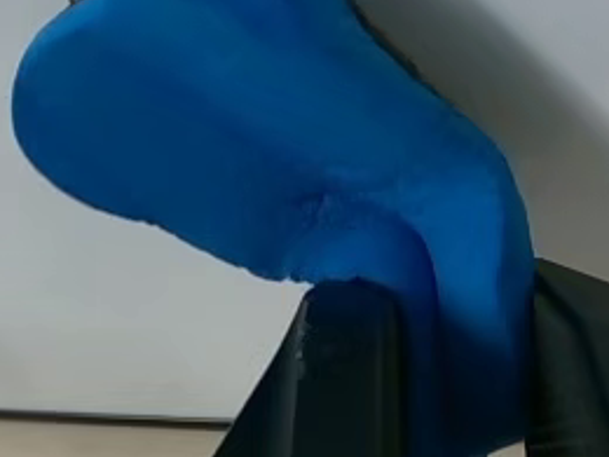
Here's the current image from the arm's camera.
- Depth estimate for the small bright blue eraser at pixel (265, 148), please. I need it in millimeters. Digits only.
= 88
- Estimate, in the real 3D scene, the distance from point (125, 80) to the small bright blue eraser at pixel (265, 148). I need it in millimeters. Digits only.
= 14
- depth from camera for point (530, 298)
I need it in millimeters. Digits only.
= 88
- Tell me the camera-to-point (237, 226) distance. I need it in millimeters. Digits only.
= 93
